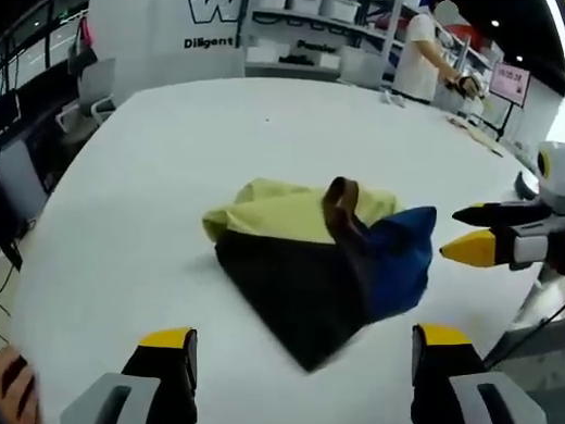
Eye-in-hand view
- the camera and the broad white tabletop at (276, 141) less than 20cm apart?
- No.
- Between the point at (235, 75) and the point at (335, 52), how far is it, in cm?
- About 215.9cm.
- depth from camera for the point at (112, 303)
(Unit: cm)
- About 17.2cm.
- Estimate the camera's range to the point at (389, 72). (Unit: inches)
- About 99.2in.
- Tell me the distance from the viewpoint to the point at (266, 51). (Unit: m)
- About 1.748m.
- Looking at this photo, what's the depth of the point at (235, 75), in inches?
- About 39.8in.
